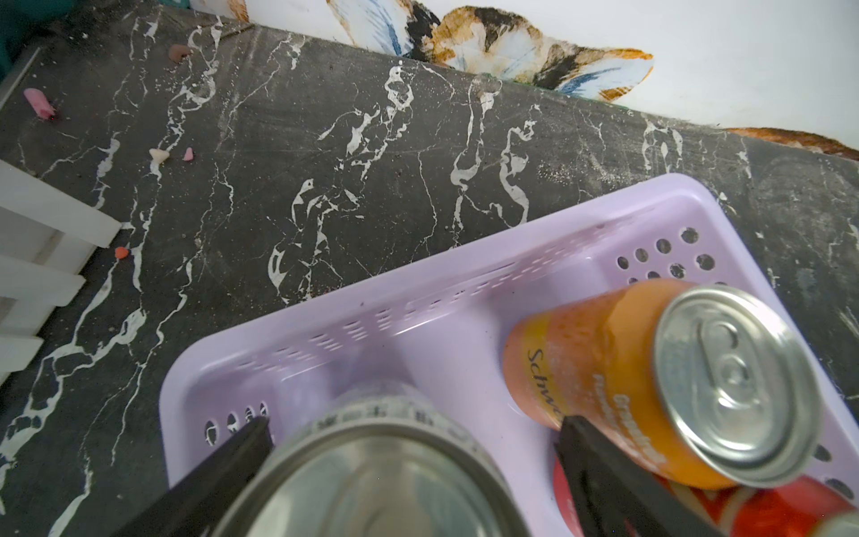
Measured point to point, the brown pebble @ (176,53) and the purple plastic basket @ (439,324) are 11.4in apart.
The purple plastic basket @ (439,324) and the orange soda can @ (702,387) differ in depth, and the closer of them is the orange soda can.
